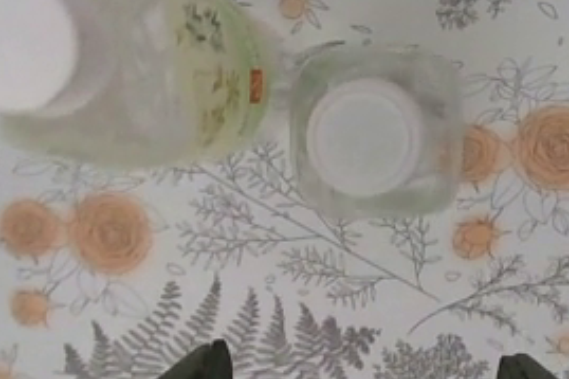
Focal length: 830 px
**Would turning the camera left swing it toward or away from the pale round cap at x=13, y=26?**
toward

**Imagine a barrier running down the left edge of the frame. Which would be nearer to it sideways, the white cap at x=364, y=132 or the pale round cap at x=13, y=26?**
the pale round cap

